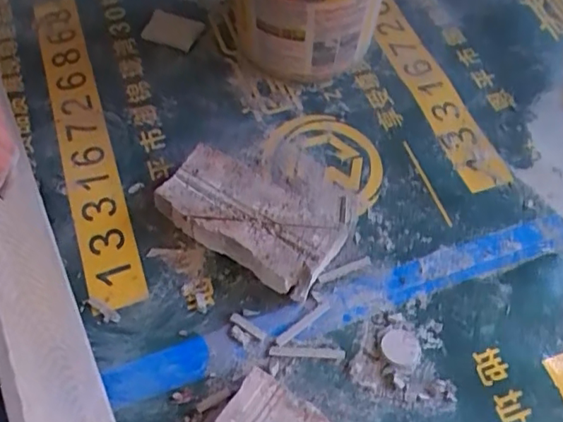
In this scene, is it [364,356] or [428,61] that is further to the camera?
[428,61]

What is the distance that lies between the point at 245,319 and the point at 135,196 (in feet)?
0.701

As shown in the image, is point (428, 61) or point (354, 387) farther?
point (428, 61)

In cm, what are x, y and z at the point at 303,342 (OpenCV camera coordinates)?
(2.5, 14.7, 62.3)

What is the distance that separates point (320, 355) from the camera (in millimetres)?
617

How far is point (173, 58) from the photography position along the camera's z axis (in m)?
0.824

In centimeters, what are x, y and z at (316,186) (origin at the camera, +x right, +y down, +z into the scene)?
(4.6, -3.2, 72.7)

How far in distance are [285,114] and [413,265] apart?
10.65 inches

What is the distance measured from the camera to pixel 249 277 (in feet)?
2.174

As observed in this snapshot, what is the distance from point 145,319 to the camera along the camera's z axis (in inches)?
25.03

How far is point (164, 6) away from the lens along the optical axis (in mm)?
853

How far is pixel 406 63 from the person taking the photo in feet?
2.831

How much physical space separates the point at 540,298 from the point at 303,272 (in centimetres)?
29.3

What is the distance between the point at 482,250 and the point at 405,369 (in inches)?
7.64

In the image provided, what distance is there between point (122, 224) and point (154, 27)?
342 millimetres

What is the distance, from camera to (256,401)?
0.551 metres

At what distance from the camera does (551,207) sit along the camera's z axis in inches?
29.56

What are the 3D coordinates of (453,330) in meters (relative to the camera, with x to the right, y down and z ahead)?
(0.197, 0.137, 0.637)

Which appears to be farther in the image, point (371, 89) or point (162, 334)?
point (371, 89)

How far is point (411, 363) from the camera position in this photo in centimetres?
61.0

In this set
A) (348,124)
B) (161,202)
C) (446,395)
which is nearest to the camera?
(446,395)

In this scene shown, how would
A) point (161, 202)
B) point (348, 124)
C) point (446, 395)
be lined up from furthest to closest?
1. point (348, 124)
2. point (161, 202)
3. point (446, 395)

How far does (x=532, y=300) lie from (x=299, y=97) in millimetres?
411
